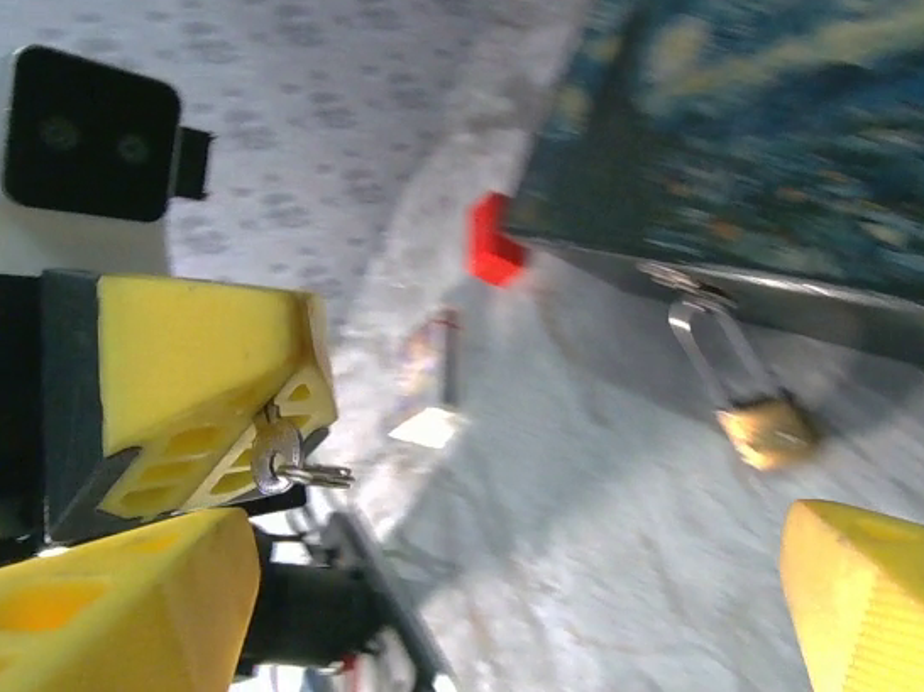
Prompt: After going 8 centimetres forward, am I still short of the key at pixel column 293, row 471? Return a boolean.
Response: False

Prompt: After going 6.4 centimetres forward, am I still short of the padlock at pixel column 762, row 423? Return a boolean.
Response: True

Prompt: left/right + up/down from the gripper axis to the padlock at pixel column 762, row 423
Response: Right 3.7 inches, down 3.2 inches

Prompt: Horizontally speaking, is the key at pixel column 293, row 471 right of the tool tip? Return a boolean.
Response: False

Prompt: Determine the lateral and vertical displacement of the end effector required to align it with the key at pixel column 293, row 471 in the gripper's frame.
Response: Left 1.9 inches, down 0.9 inches

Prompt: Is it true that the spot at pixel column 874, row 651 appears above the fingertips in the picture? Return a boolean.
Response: False

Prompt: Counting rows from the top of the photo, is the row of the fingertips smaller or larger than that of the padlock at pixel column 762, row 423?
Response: Larger

